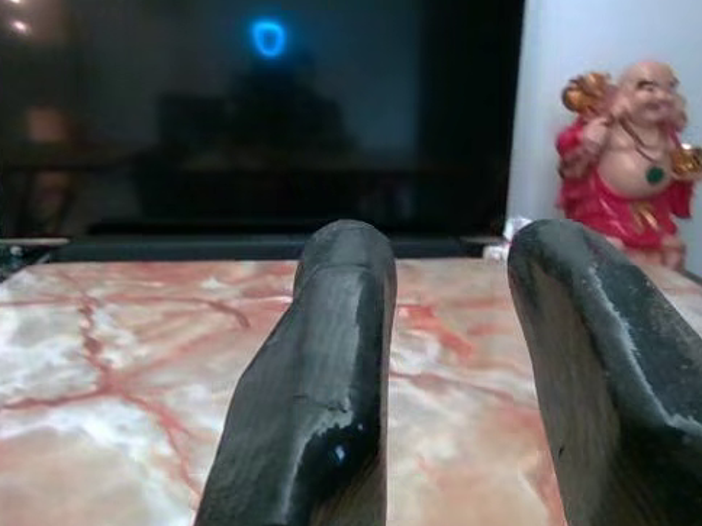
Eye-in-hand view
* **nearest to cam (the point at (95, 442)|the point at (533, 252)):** The point at (533, 252)
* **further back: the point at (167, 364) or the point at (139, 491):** The point at (167, 364)
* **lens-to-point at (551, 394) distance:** 9 centimetres
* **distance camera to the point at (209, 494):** 6 centimetres
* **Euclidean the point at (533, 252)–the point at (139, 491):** 36 centimetres
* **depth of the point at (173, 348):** 56 centimetres
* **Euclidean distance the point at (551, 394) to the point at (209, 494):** 5 centimetres
